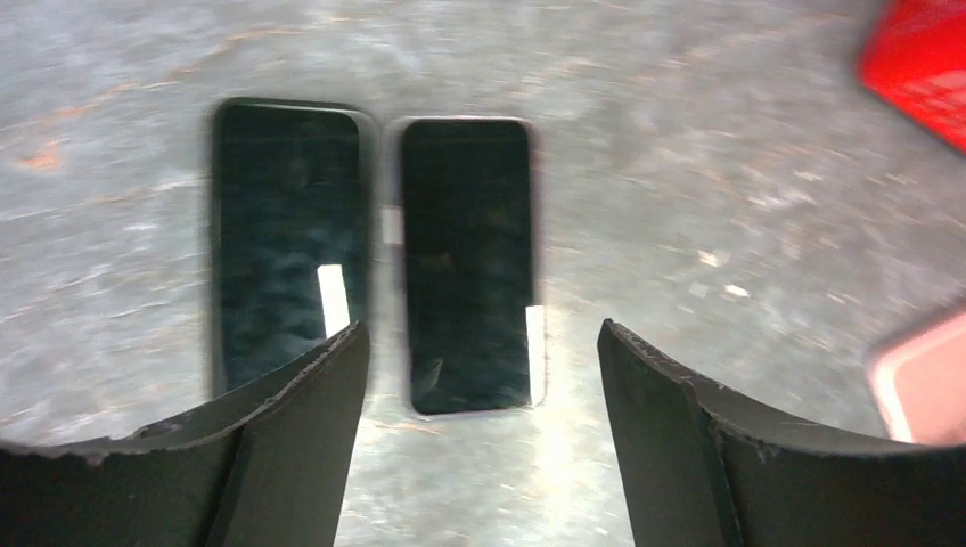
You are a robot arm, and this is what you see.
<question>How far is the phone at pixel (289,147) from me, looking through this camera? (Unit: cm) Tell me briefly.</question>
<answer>The distance from the camera to the phone at pixel (289,147) is 24 cm.</answer>
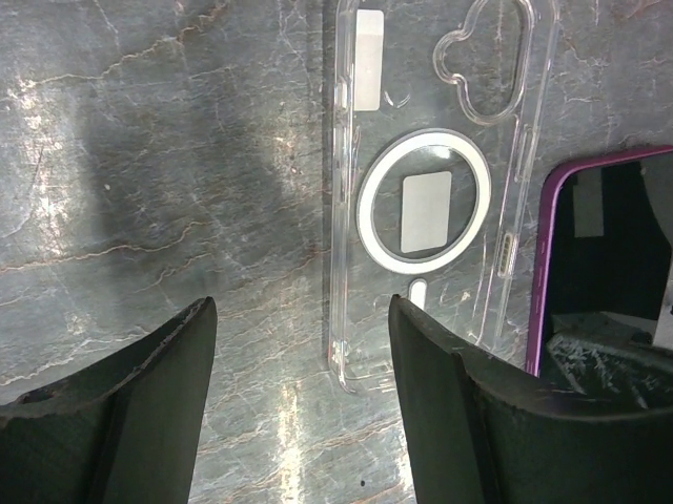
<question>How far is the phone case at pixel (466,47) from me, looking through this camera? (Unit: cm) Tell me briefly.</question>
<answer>The distance from the camera to the phone case at pixel (466,47) is 15 cm.</answer>
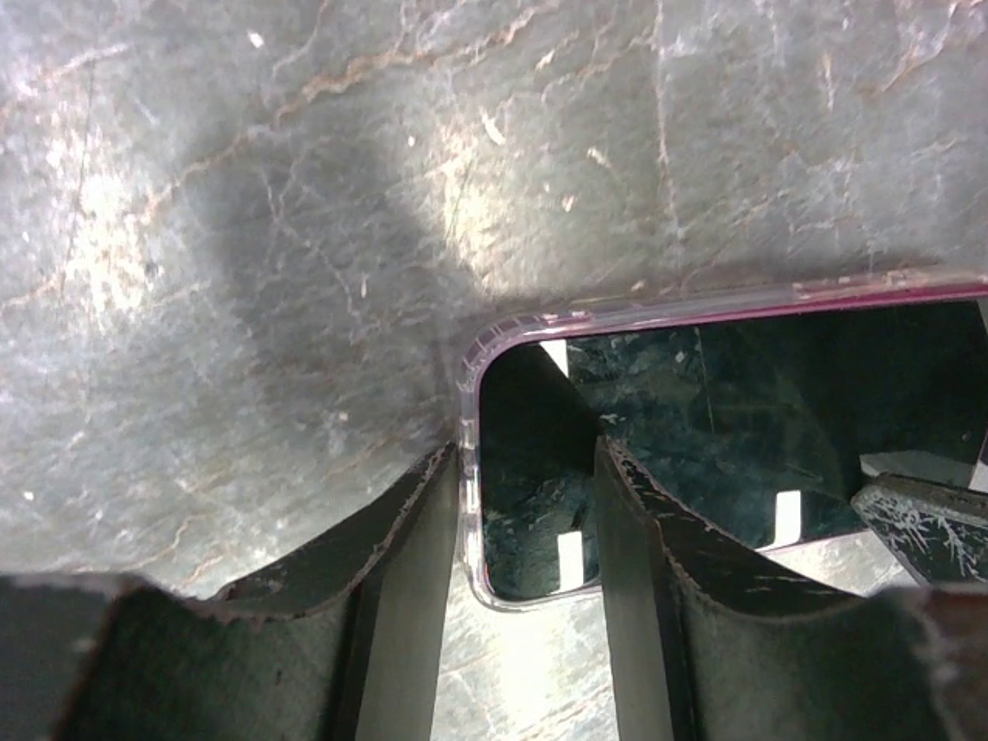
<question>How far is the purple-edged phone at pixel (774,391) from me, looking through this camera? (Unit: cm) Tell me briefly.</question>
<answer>The distance from the camera to the purple-edged phone at pixel (774,391) is 17 cm.</answer>
